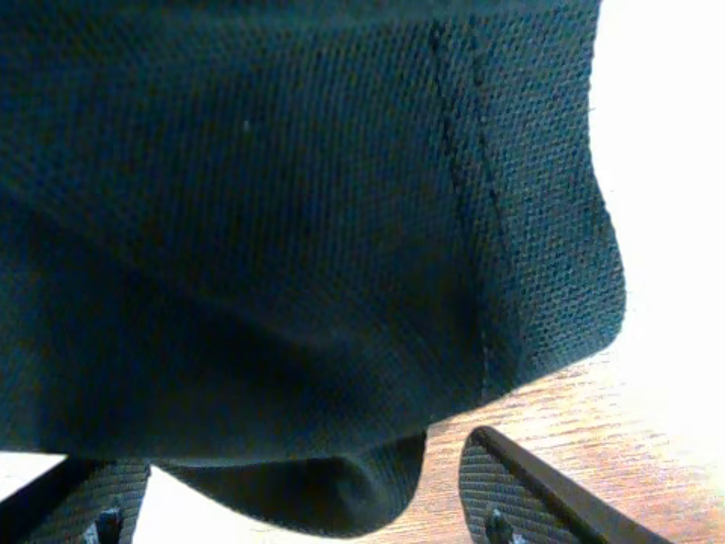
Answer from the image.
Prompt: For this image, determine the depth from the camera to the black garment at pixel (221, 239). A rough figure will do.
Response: 7 cm

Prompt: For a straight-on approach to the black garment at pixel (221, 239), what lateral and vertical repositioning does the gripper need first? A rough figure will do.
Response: left: 1 cm, then up: 5 cm

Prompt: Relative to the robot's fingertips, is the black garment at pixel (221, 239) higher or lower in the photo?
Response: higher

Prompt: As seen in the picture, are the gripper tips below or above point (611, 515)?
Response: above

